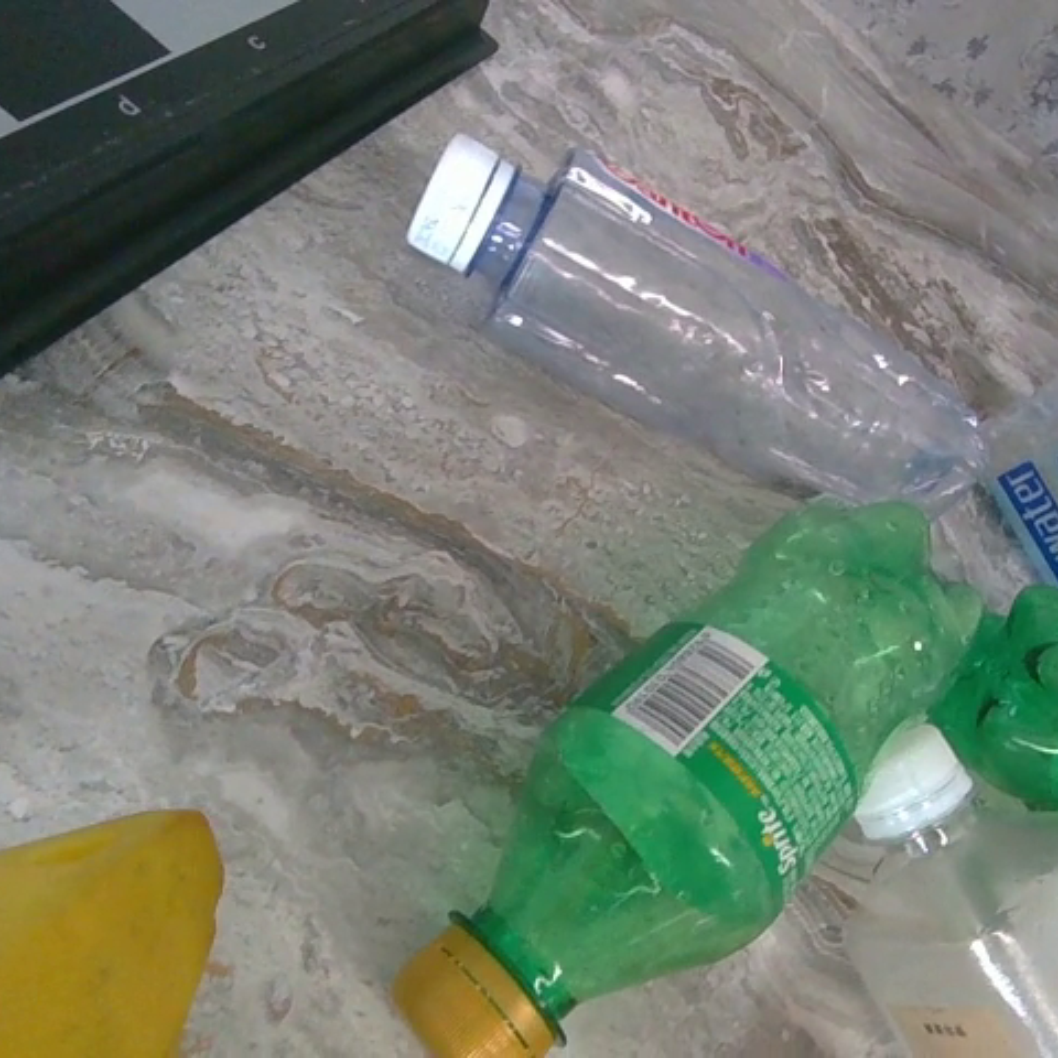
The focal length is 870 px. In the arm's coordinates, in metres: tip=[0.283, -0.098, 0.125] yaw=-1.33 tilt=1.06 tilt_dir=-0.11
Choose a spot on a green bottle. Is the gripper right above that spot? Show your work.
Green bottle: at (735, 772)
Spot straight below the gripper: (370, 928)
Offset right in the image ~ 0.051 m
Offset up in the image ~ 0.026 m
Image right, in the arm's axes = (cos(yaw), sin(yaw)) = (cos(-1.33), sin(-1.33)) = (0.238, -0.971)
Image up, in the arm's axes = (-sin(yaw), cos(yaw)) = (0.971, 0.238)
Move = offset right * image right + offset up * image up = 0.051 * (0.238, -0.971) + 0.026 * (0.971, 0.238) = (0.037, -0.043) m
Goal = tip + move = (0.283, -0.098) + (0.037, -0.043) = (0.320, -0.141) m
Length of the move = sqrt(0.037**2 + (-0.043)**2) = 0.057 m
Lined up (within 0.02 m)? 0.057 >= 0.02, so no
